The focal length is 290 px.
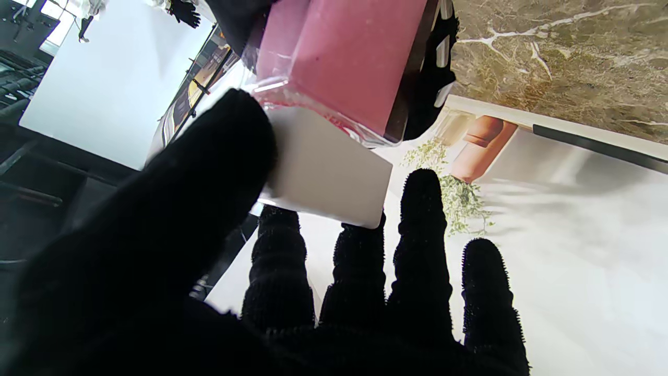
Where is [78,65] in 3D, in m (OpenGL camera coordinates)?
(-2.460, 1.204, -2.654)

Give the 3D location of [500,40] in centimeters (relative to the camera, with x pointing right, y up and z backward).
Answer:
(21.3, 19.9, -37.2)

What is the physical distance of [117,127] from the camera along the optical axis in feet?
10.26

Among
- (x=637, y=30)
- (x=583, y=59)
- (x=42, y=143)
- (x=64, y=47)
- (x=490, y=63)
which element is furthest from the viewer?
(x=42, y=143)

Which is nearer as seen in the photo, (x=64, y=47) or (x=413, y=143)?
(x=413, y=143)

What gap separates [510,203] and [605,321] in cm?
22.7

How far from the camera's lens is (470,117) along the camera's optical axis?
0.69 metres

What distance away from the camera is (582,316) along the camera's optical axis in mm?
416

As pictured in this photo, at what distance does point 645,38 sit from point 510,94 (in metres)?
0.23

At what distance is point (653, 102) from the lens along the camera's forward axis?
1.011ft

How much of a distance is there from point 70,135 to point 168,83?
126.9cm

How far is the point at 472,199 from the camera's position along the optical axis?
607mm

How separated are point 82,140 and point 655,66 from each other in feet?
14.05

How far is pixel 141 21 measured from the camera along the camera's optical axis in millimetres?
2553

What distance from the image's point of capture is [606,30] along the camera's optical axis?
268mm

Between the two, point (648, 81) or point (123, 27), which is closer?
point (648, 81)

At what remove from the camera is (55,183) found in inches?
116.83

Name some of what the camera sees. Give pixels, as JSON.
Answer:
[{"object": "cap", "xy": [326, 180]}, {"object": "pink bottle", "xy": [349, 57]}]
